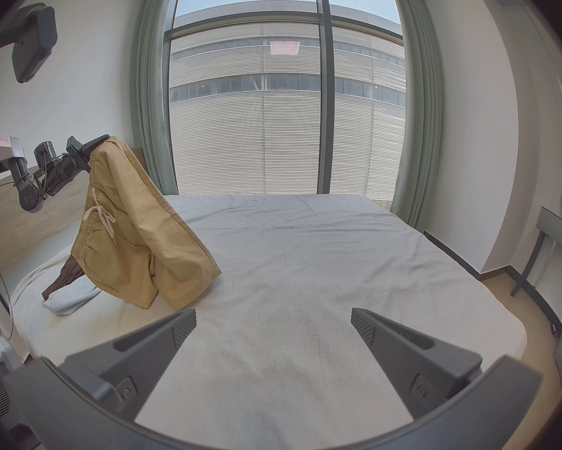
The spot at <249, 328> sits 32.1 centimetres from the camera.
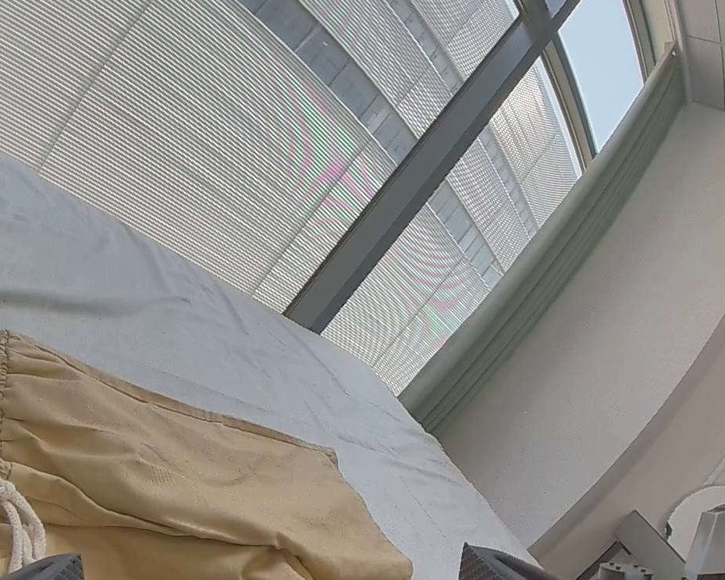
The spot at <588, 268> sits 216.4 centimetres from the camera.
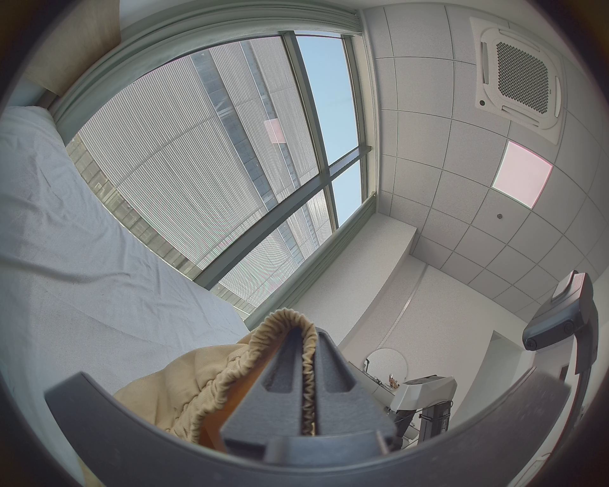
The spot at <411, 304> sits 232.5 centimetres from the camera.
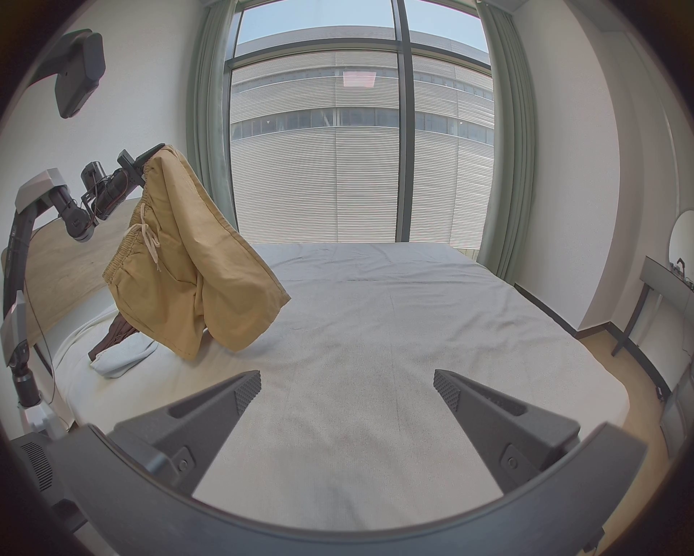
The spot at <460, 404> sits 6.8 centimetres from the camera.
